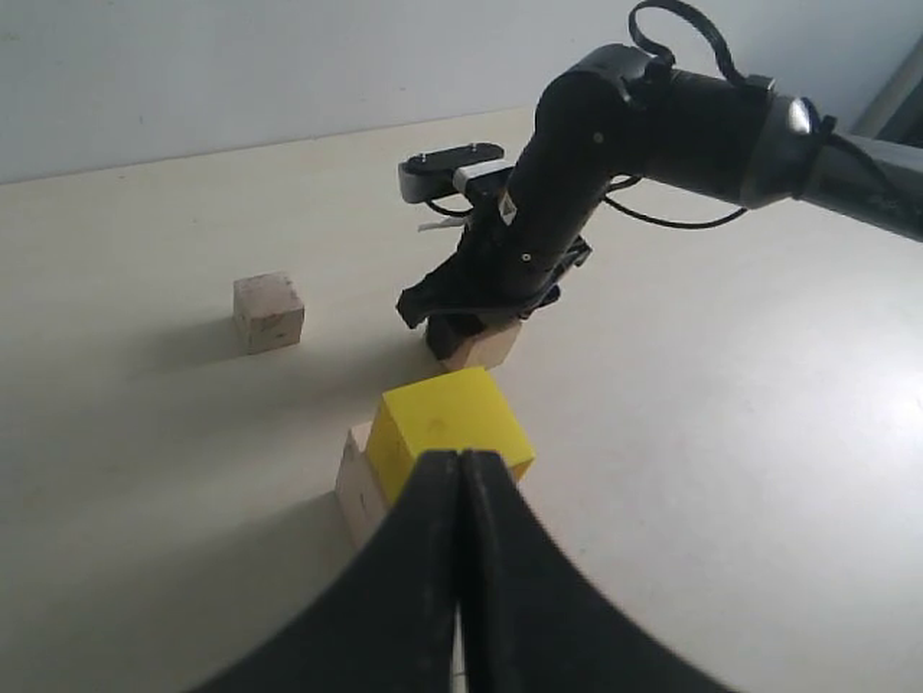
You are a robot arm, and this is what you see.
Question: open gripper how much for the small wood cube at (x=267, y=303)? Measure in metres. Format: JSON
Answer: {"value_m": 0.049}

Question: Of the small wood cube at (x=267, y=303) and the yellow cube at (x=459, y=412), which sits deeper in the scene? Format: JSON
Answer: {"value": "small wood cube"}

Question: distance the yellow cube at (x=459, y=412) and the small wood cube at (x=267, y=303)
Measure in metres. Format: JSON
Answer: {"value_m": 0.204}

